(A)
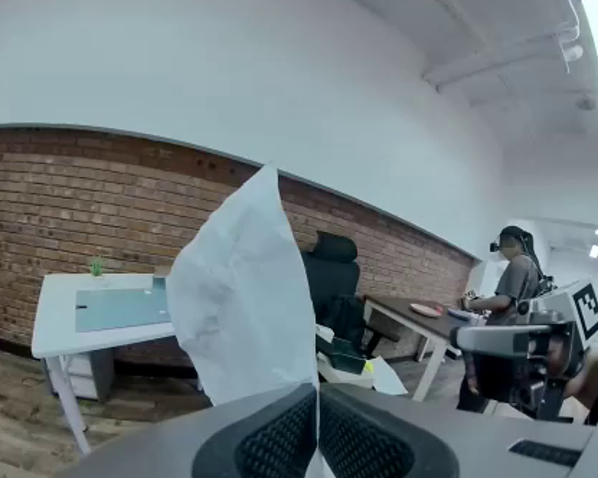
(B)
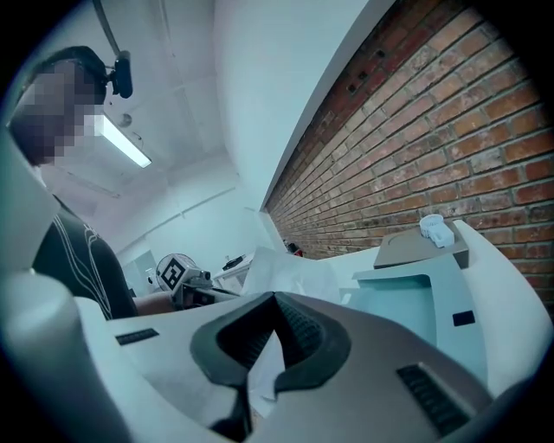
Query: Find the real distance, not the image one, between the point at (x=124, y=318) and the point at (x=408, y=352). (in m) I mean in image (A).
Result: 2.58 m
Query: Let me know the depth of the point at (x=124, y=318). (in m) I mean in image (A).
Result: 0.50 m
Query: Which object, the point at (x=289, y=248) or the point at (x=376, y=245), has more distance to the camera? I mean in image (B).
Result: the point at (x=289, y=248)
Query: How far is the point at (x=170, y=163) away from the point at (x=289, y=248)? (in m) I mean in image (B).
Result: 2.79 m
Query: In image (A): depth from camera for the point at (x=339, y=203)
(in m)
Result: 1.55 m
